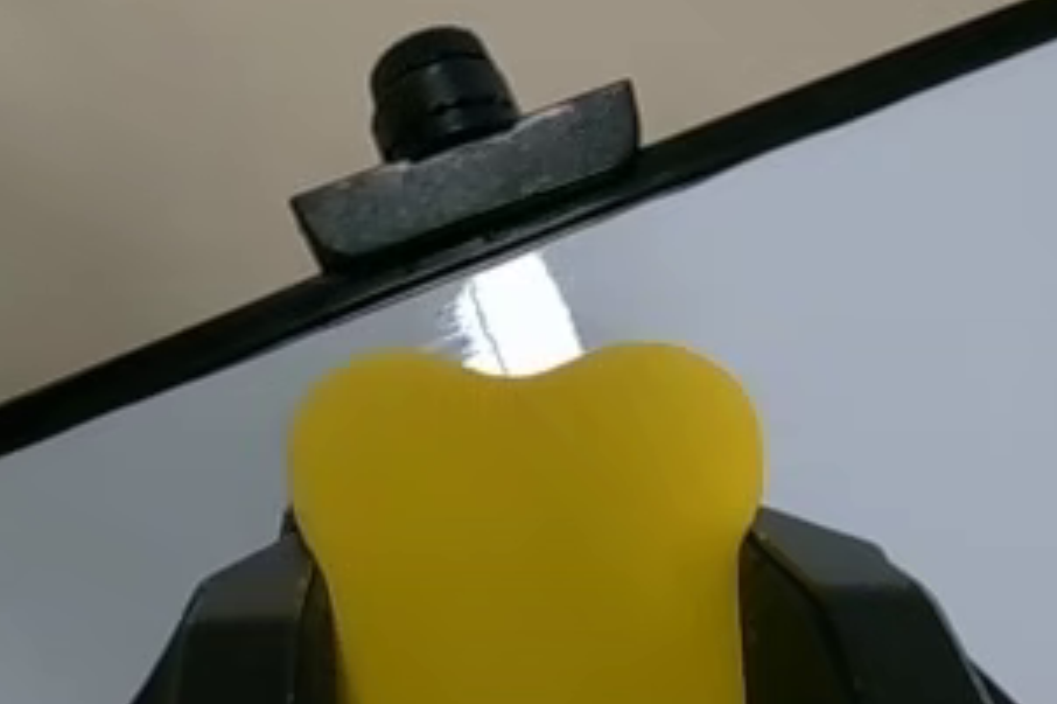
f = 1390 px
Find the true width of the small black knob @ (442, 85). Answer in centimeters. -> Roughly 1.1 centimeters.
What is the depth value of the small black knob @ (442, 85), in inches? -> 4.5 inches.
